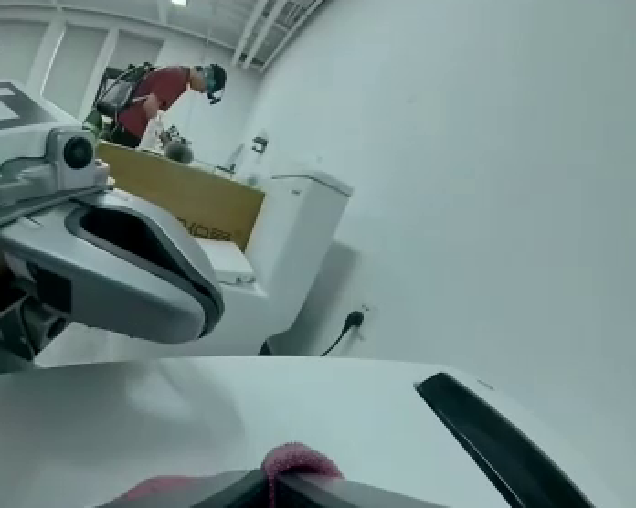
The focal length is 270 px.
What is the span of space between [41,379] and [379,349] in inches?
23.84

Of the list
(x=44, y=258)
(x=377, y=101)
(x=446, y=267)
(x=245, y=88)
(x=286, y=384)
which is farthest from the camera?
(x=245, y=88)

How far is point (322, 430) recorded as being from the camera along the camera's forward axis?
15.0 cm

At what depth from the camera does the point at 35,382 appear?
0.330 ft

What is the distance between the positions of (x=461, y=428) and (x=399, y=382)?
0.225ft

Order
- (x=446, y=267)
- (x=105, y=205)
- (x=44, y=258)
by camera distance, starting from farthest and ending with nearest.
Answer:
1. (x=446, y=267)
2. (x=105, y=205)
3. (x=44, y=258)

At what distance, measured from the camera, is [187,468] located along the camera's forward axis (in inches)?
3.70

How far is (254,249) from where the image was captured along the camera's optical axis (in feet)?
2.910

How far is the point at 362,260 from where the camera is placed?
0.771 meters

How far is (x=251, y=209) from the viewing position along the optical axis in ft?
3.390

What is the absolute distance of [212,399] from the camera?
0.479ft

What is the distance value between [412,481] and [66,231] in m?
0.231

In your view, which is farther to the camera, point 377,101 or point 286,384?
point 377,101

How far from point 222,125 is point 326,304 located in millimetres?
3881

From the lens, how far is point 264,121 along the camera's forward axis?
2722 millimetres

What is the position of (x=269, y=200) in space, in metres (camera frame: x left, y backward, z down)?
(0.153, -0.911, -0.178)

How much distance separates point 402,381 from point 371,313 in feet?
1.421

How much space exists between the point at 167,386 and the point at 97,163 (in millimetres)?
148

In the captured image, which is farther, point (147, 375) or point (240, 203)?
point (240, 203)

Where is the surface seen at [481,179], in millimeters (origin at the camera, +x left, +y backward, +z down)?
(-328, -548, -161)

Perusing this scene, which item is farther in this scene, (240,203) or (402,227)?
(240,203)

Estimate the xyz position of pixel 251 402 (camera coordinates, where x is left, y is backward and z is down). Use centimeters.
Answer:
(4.2, -15.4, 9.4)

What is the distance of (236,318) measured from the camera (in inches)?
26.60
